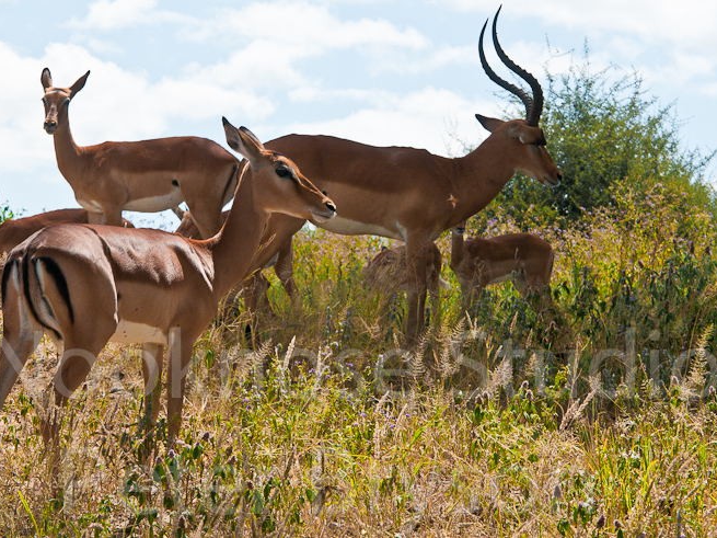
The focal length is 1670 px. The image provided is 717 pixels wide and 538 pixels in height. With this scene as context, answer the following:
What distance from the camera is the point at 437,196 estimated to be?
14.9 metres

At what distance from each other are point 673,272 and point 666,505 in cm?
679

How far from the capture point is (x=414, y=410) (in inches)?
367

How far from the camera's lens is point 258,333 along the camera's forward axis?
13.1 meters

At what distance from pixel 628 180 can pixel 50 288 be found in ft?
88.4

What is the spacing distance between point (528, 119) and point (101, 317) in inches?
368

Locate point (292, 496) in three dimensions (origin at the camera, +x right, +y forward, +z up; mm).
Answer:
(-276, 7020, -958)

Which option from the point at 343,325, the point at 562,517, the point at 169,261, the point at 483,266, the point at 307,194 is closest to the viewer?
the point at 562,517

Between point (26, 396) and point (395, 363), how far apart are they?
393cm

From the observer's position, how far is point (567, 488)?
7267 millimetres

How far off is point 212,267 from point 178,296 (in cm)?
86

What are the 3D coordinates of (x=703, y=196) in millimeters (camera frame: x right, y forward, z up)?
(6937, 33719, 1454)

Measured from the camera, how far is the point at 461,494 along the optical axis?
7239mm

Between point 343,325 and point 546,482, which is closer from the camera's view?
point 546,482

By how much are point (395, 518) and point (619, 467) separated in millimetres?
1622

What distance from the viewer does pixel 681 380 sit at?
36.9ft

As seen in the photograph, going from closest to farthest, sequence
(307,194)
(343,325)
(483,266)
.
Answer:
(307,194), (343,325), (483,266)

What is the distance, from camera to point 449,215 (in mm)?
15165

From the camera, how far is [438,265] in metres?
17.7

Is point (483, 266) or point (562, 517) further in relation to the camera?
point (483, 266)

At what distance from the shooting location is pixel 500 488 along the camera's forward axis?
281 inches

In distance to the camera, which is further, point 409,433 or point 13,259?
point 409,433

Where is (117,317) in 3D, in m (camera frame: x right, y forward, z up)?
(-1.11, 7.67, -0.22)
